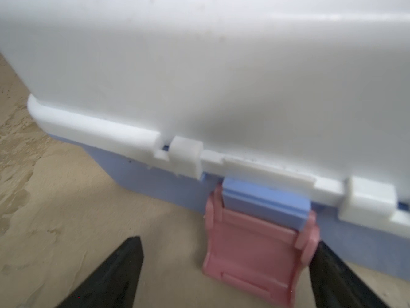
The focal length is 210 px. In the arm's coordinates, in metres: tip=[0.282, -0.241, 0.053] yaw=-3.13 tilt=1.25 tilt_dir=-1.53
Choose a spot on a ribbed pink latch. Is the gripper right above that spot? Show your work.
Ribbed pink latch: at (255, 257)
Where the gripper would land: (223, 262)
Error right in the image ≈ 0.016 m
Error up in the image ≈ 0.000 m
Image right, in the arm's axes = (cos(yaw), sin(yaw)) = (cos(-3.13), sin(-3.13)) = (-1.000, -0.012)
Image up, in the arm's axes = (-sin(yaw), cos(yaw)) = (0.012, -1.000)
Move = error right * image right + error up * image up = 0.016 * (-1.000, -0.012) + 0.000 * (0.012, -1.000) = (-0.016, 0.000) m
Goal = tip + move = (0.282, -0.241) + (-0.016, 0.000) = (0.266, -0.241) m
Distance to move = sqrt((-0.016)^2 + 0.000^2) = 0.016 m
Lined up (within 0.02 m)? 0.016 < 0.02, so yes
